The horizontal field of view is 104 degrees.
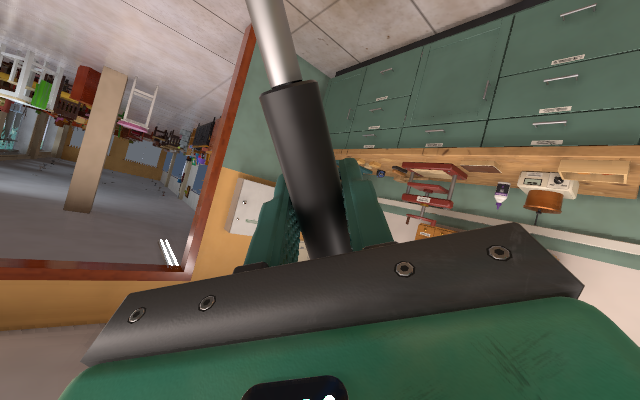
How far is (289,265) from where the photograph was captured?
6.8cm

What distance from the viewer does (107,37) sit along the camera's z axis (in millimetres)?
3028

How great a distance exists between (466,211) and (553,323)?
2.06m

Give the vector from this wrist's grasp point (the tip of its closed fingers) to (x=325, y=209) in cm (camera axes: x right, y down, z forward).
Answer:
(0.3, 1.7, -3.8)

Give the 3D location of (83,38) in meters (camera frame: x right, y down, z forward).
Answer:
(-3.088, -2.109, 3.249)

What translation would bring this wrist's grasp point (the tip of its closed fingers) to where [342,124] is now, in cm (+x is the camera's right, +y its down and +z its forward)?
(19.0, -62.5, 194.8)

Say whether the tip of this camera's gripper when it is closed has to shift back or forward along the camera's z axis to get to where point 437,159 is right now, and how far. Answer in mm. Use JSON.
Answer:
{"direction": "forward", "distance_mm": 1300}

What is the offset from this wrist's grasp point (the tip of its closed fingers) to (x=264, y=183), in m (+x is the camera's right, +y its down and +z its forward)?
(-0.516, -0.141, 2.159)

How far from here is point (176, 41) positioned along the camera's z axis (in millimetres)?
2675

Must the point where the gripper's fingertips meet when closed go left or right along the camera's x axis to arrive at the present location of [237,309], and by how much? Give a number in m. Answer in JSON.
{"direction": "left", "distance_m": 0.020}

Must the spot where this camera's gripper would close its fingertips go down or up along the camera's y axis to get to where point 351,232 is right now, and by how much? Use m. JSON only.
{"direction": "down", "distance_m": 0.025}

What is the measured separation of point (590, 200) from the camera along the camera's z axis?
4.458 feet

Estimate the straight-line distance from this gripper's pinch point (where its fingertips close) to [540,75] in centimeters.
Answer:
148.0

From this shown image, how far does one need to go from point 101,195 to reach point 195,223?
5998mm

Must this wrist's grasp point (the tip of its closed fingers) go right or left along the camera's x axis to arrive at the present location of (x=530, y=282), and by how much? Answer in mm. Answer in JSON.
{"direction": "right", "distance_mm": 41}

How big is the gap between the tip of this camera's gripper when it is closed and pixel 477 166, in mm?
1406

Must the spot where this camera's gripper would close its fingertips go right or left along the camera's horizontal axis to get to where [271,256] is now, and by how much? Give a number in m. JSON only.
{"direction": "left", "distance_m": 0.018}

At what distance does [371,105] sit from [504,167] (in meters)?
0.99

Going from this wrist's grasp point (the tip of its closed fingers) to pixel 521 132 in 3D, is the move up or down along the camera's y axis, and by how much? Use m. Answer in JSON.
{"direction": "up", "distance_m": 0.291}

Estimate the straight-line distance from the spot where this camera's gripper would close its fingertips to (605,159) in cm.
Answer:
129.9
